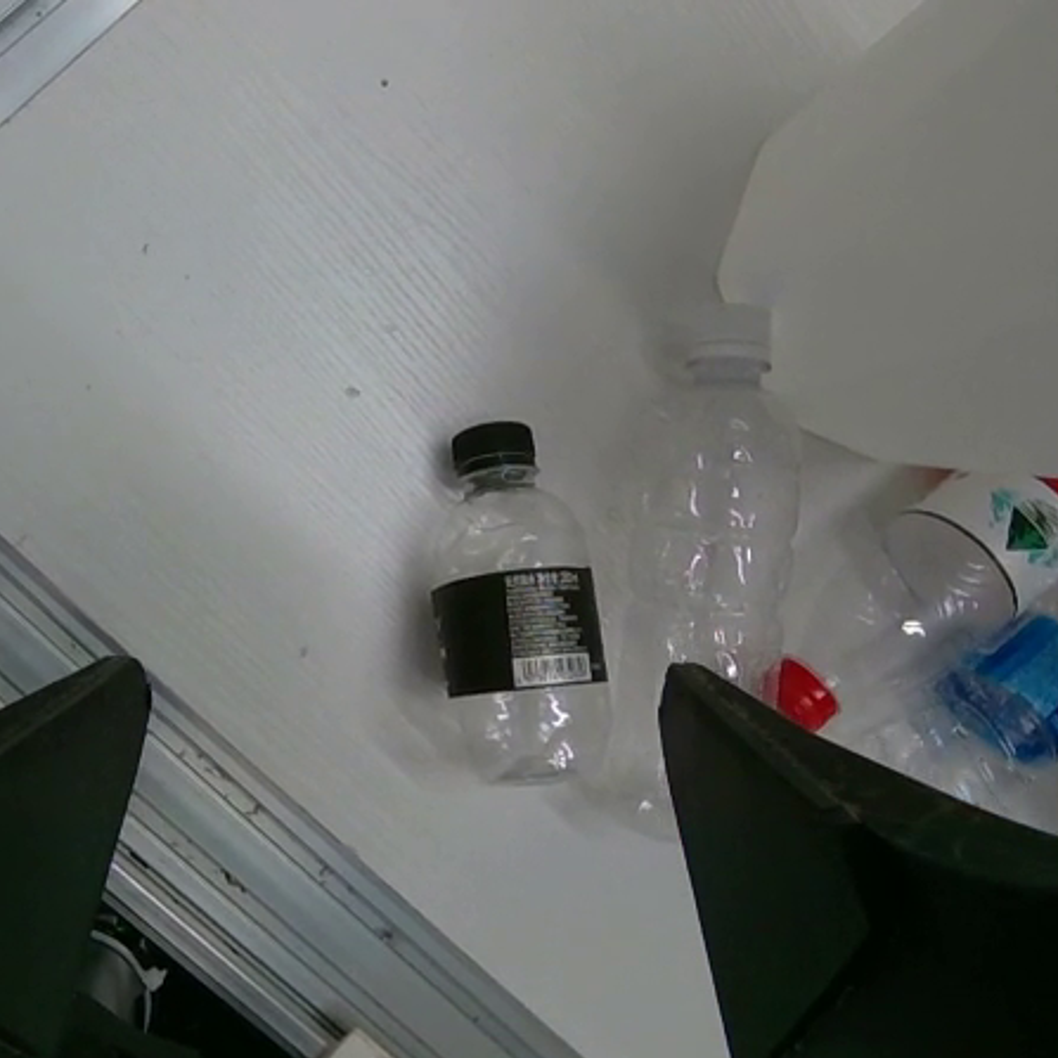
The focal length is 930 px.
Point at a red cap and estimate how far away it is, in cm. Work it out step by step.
Position in the image: (801, 692)
Edges: (772, 668), (824, 720)
Apparent size = sqrt((824 - 772)**2 + (720 - 668)**2) = 74 px
Real size ~ 3.1 cm
Depth = focal length * real size / apparent size = 930 * 3.1 / 74 = 39.0 cm
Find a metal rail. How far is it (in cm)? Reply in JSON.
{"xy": [48, 640], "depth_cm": 35.2}
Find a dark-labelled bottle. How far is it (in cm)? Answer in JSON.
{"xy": [517, 635], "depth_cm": 32.5}
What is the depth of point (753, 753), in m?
0.10
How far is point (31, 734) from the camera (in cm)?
11.0
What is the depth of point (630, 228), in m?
0.39
